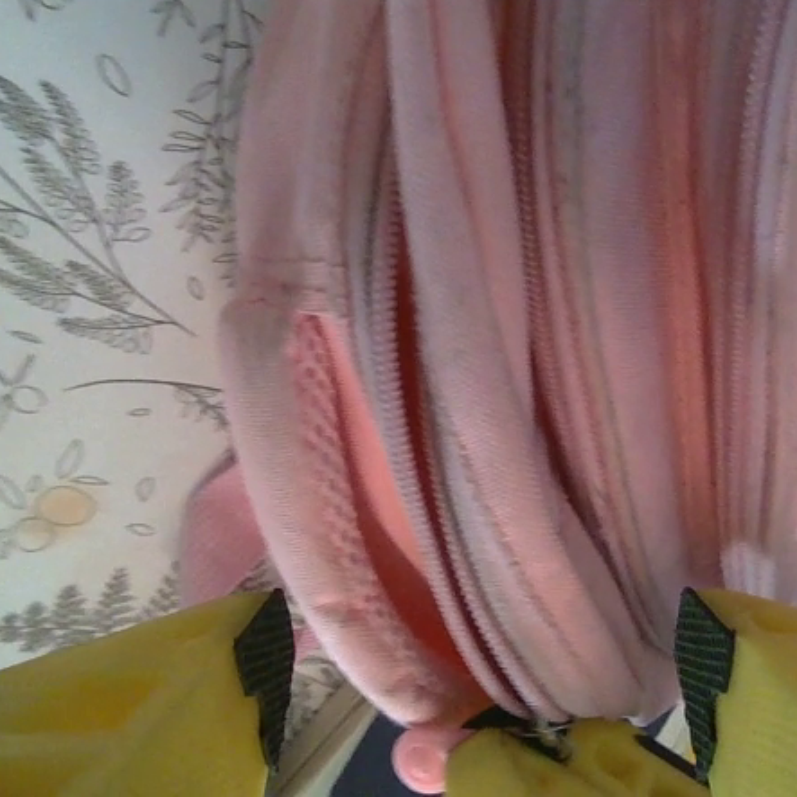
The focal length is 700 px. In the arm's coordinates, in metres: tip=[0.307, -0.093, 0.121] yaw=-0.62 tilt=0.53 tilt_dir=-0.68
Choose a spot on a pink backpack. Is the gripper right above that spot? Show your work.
Pink backpack: at (700, 387)
Spot straight below the gripper: (361, 462)
Error right in the picture ≈ 0.051 m
Error up in the picture ≈ 0.014 m
Picture right, in the arm's axes = (cos(yaw), sin(yaw)) = (cos(-0.62), sin(-0.62)) = (0.814, -0.581)
Picture up, in the arm's axes = (-sin(yaw), cos(yaw)) = (0.581, 0.814)
Move = error right × picture right + error up × picture up = 0.051 × (0.814, -0.581) + 0.014 × (0.581, 0.814) = (0.050, -0.018) m
New position = tip + move = (0.307, -0.093) + (0.050, -0.018) = (0.357, -0.111) m
Distance to move = √(0.050² + (-0.018)²) = 0.053 m
Lined up (within 0.02 m)? 0.053 ≥ 0.02, so no
